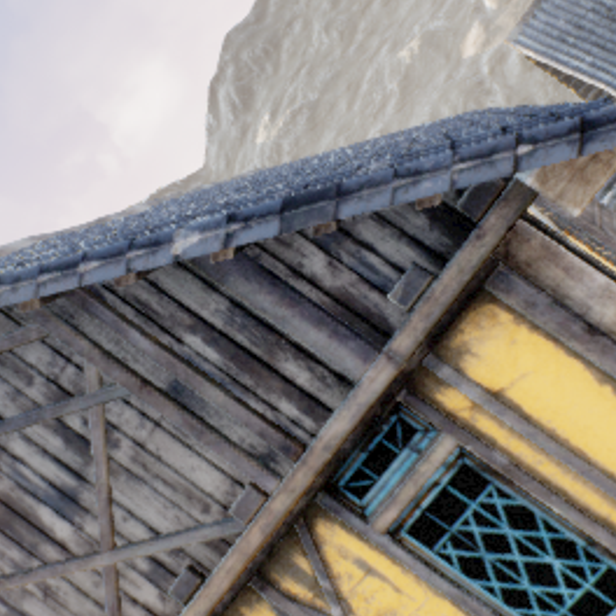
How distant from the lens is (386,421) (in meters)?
4.26

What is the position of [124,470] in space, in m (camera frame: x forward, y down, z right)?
(4.32, 0.93, -1.07)

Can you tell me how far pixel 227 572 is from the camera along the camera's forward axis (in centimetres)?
432

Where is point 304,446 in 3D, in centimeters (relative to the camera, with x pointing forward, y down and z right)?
(408, 74, -3)

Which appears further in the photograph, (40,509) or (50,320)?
(40,509)

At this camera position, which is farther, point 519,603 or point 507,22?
point 507,22

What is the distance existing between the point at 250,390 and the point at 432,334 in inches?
40.3

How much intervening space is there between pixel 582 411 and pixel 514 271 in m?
0.83

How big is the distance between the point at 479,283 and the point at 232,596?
2.45 metres

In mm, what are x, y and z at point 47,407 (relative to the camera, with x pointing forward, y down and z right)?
(4261, 565, -1513)

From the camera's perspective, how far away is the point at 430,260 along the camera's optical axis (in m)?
3.73

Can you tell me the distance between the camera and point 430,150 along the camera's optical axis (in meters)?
3.55

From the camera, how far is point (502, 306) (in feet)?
13.1

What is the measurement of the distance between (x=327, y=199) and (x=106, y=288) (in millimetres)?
1581

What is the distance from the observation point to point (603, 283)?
3.92 m

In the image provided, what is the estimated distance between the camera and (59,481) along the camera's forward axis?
14.5ft

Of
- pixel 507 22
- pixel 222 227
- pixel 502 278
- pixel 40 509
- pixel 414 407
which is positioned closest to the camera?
pixel 222 227

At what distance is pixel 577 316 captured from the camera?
3.95 m

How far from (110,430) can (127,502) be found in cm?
45

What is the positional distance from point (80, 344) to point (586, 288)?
2.73 meters

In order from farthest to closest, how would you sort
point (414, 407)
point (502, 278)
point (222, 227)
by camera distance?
point (414, 407) → point (502, 278) → point (222, 227)

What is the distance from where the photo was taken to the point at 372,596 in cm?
455

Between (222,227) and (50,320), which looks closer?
(222,227)
